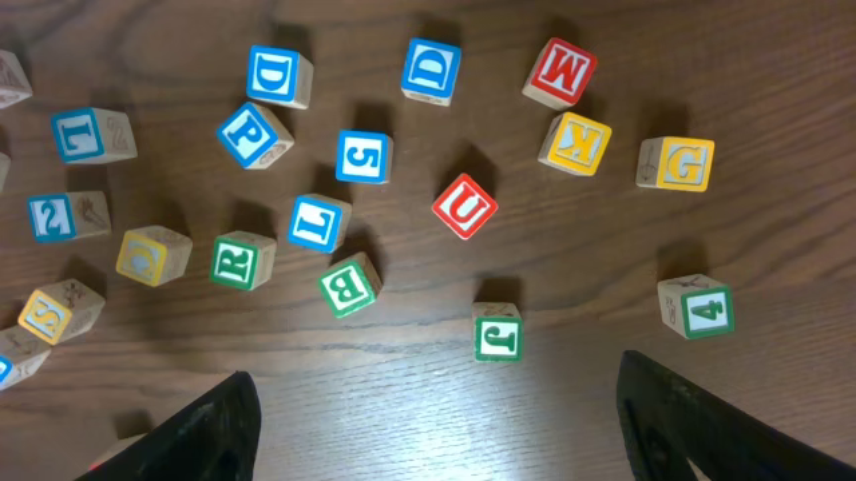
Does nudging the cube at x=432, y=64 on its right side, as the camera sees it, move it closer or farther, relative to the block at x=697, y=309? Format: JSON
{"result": "farther"}

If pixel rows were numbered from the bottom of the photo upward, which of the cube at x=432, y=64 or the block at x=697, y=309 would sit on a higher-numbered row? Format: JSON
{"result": "the cube"}

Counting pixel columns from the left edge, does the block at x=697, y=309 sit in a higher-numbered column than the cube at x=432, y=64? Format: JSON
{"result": "yes"}

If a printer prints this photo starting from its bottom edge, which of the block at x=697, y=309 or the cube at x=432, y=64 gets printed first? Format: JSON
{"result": "the block"}

